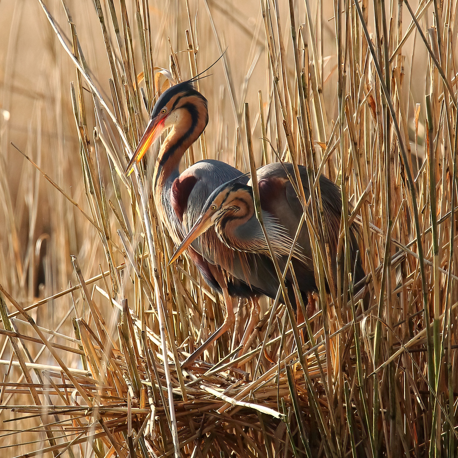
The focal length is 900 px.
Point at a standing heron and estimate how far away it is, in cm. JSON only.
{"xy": [193, 198], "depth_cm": 143.9}
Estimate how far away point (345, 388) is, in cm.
115.3
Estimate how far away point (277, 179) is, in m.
1.366
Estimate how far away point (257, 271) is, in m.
1.439
